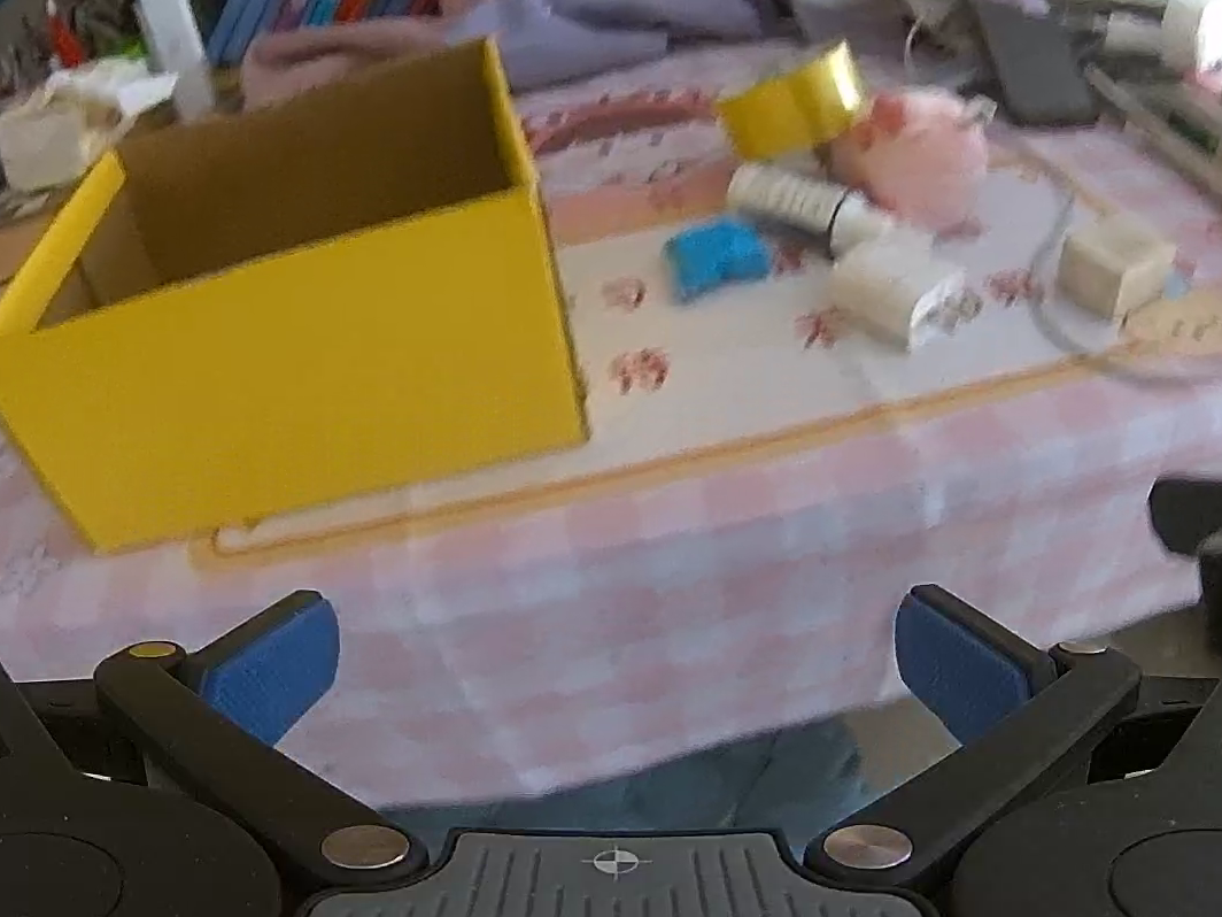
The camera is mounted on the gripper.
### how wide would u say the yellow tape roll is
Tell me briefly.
Roughly 4.4 centimeters.

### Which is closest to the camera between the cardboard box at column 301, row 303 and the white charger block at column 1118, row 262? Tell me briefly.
Closer: the cardboard box

